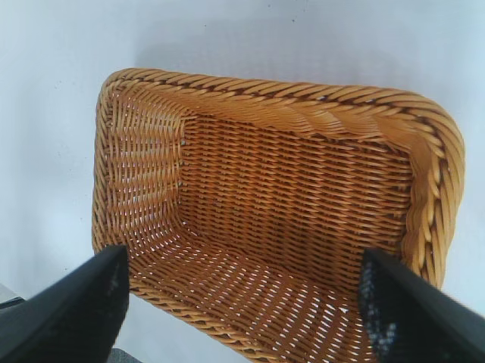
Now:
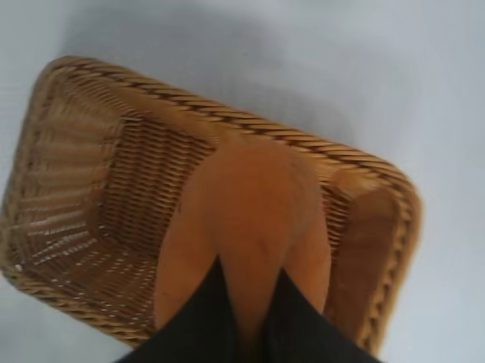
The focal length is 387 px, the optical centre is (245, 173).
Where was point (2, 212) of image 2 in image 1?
[93, 218]
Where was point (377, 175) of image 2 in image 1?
[398, 111]
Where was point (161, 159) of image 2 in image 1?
[218, 151]
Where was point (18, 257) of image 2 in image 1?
hidden
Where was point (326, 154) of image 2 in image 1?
[338, 102]
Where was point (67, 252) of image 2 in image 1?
[154, 249]
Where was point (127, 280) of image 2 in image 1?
[203, 268]
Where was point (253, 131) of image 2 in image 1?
[263, 98]
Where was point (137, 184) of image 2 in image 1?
[204, 178]
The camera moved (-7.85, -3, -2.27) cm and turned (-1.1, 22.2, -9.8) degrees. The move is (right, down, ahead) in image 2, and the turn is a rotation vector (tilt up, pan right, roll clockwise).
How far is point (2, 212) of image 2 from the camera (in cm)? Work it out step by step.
Same point in image 1: (93, 218)
Lens distortion: small
With the camera's turn undone = (93, 218) rotated by (1.1, -22.2, 9.8) degrees = (-130, 173)
Shift in x = -130 - 2 = -132 px
Pixels from centre = -130 - 245 = -375 px
Depth = (focal length × move right - pixels from centre × move ahead) / shift = (387 × (-7.85) - (-375) × (-2.27)) / (-132) = (-3037.95 - 851.25) / (-132) = -3889.2 / (-132) = 29.5 cm
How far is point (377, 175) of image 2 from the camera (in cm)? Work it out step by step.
Same point in image 1: (398, 111)
Lens distortion: small
With the camera's turn undone = (398, 111) rotated by (1.1, -22.2, 9.8) degrees = (250, 121)
Shift in x = 250 - 377 = -127 px
Pixels from centre = 250 - 245 = 5 px
Depth = (focal length × move right - pixels from centre × move ahead) / shift = (387 × (-7.85) - 5 × (-2.27)) / (-127) = (-3037.95 - (-11.35)) / (-127) = -3026.6 / (-127) = 23.8 cm
